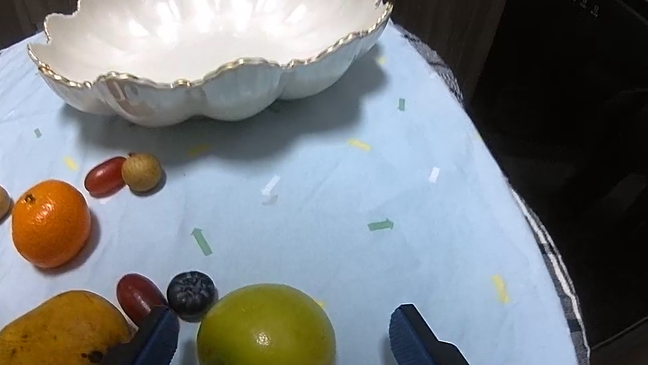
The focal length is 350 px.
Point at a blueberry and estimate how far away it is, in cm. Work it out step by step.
Pixel: (192, 291)
Endpoints: (188, 271), (194, 316)
Span in pixels = √((194 − 188)² + (316 − 271)²) = 45 px
Real span ≈ 1.9 cm
Depth = focal length × real span / span in pixels = 350 × 1.9 / 45 = 14.8 cm
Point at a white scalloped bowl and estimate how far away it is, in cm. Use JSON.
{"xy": [236, 34], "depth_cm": 29.8}
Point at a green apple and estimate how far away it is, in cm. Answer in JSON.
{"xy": [266, 345], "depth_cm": 9.7}
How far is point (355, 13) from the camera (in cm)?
23.9
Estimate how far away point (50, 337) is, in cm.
10.0
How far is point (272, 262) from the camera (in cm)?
16.0
